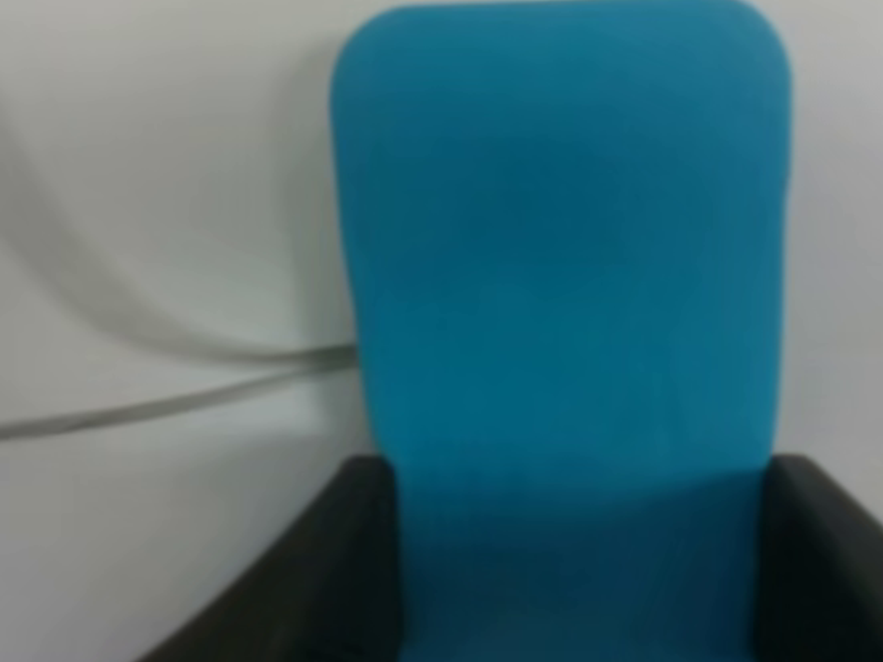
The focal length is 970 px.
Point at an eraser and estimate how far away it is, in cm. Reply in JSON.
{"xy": [561, 242], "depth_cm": 11.4}
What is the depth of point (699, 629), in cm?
11.7
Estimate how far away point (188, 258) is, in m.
0.130
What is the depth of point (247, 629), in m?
0.084
